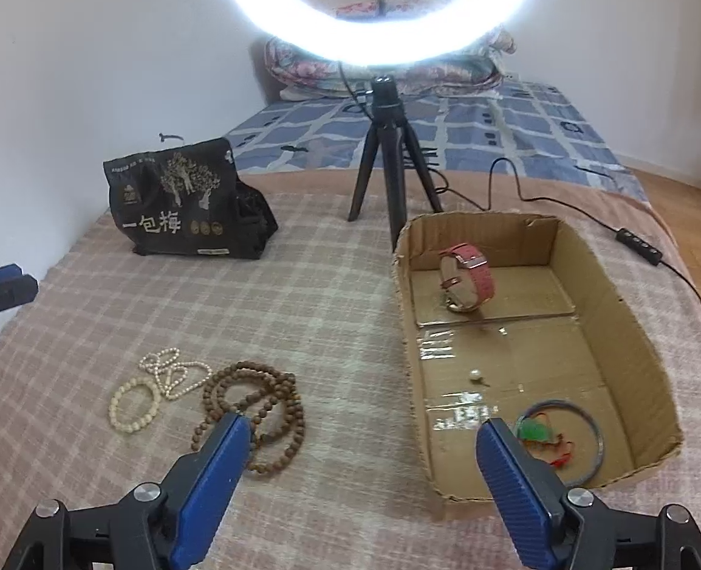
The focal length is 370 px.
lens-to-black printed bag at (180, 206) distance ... 16.8 in
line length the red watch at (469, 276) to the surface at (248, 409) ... 8.1 in
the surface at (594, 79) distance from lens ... 45.2 in
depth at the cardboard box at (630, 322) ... 8.8 in
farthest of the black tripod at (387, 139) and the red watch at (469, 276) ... The black tripod
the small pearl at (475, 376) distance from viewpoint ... 10.8 in
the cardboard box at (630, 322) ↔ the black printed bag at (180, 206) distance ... 19.1 in
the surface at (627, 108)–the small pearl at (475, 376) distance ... 65.0 in
